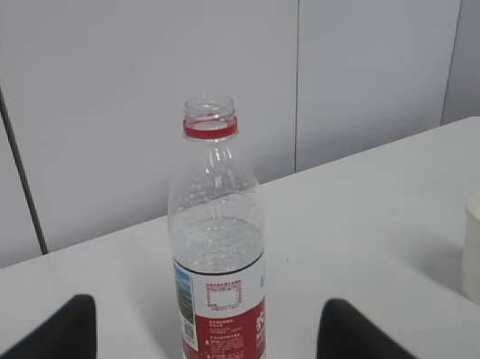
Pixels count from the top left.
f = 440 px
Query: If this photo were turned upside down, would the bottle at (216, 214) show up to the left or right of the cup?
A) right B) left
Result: A) right
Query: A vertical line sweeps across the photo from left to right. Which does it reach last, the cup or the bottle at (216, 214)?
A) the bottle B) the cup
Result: B) the cup
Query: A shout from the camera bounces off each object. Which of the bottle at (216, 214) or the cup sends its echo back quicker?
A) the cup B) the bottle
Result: B) the bottle
